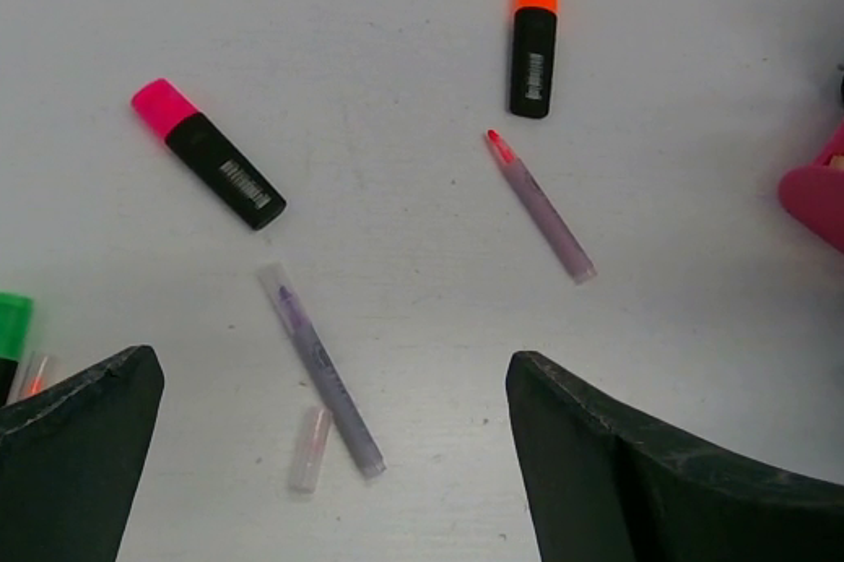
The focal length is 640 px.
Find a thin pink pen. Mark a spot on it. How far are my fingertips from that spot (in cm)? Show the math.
Where the fingertips would meet: at (330, 363), depth: about 14.9 cm
Thin pink pen: at (542, 205), depth: about 36.3 cm
Ahead = object depth - fingertip depth = 36.3 - 14.9 = 21.4 cm
Right of the fingertips: about 11.3 cm
Down from the fingertips: about -6.6 cm
Distance = sqrt(ahead^2 + right^2 + down^2) = sqrt(21.4^2 + 11.3^2 + (-6.6)^2) = 25.1 cm
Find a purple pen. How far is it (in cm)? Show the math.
Location: (322, 369)
Edge pixels: (266, 267), (376, 475)
Size in the image = sqrt((376 - 266)^2 + (475 - 267)^2) = 235 px
True size: about 12.2 cm
Depth = focal length * true size / size in the image = 640 * 12.2 / 235 = 33.2 cm
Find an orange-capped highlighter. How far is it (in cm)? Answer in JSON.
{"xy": [532, 46], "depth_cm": 39.4}
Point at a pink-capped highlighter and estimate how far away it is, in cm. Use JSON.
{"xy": [207, 155], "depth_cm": 34.8}
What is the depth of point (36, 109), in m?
0.365
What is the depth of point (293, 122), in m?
0.377
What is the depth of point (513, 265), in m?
0.357
